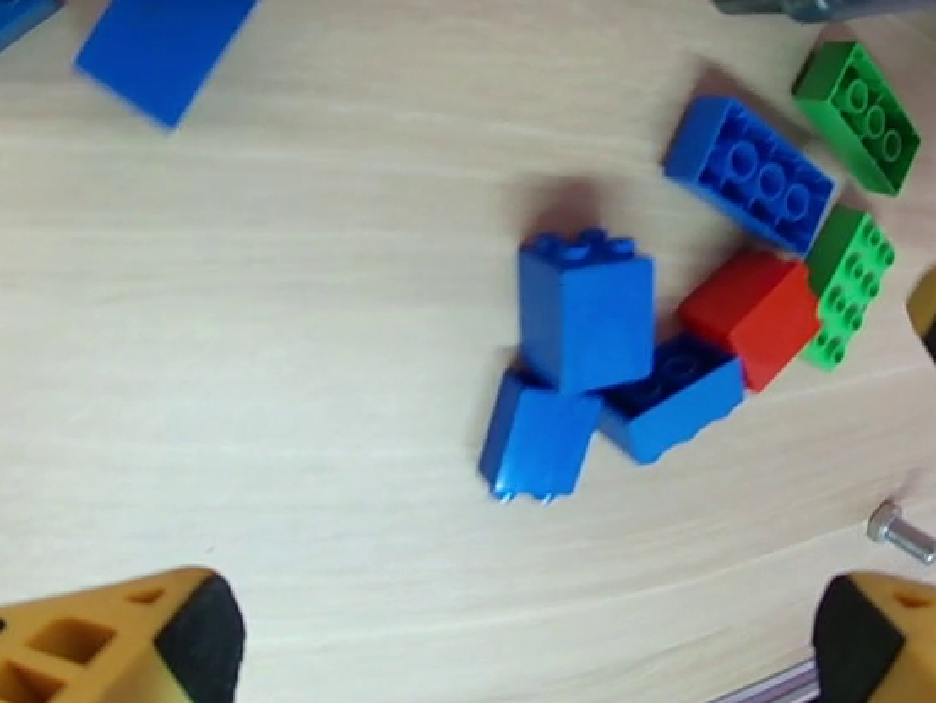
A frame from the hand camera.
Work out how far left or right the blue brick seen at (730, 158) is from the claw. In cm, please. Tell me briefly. 6.8 cm right, roughly.
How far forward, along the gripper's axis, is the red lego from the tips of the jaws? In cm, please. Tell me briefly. Approximately 14.5 cm.
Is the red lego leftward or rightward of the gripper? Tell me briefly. Right for the red lego.
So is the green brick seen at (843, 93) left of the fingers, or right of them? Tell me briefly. My answer: right.
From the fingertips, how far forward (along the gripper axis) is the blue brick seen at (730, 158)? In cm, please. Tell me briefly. 16.0 cm forward.
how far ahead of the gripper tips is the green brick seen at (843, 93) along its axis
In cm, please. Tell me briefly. Around 19.2 cm forward.
